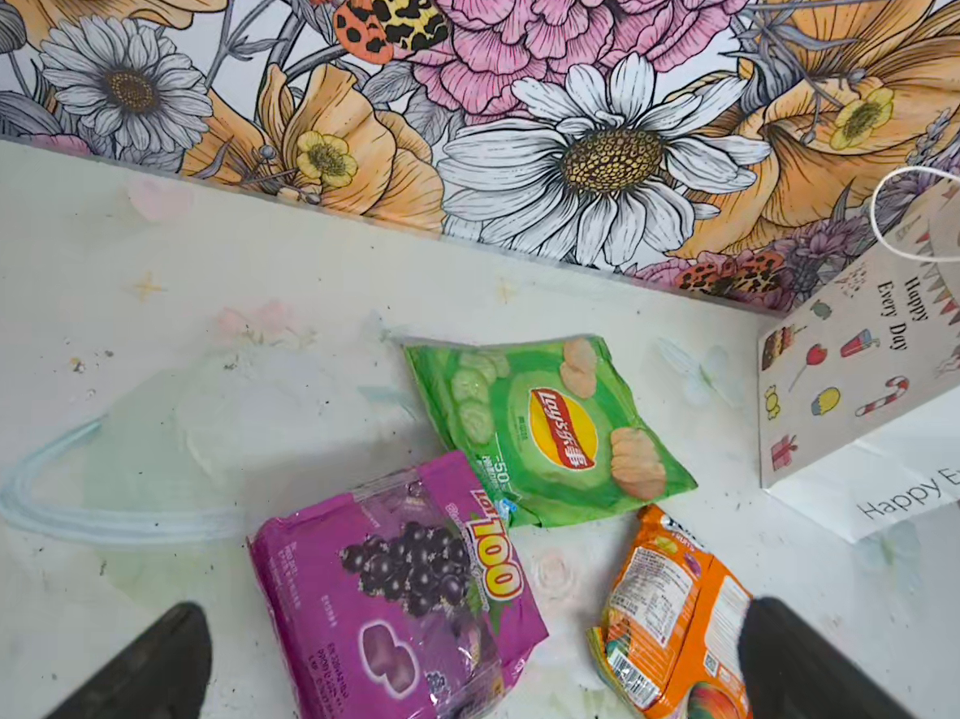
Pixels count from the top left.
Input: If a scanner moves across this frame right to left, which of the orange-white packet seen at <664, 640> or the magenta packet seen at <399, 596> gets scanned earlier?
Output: The orange-white packet.
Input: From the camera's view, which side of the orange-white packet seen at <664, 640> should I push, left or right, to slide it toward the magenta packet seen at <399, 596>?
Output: Right.
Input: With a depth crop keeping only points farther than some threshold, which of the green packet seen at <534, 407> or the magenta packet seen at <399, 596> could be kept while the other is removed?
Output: The green packet.
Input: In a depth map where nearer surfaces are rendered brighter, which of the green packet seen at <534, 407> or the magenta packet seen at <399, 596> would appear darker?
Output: The green packet.
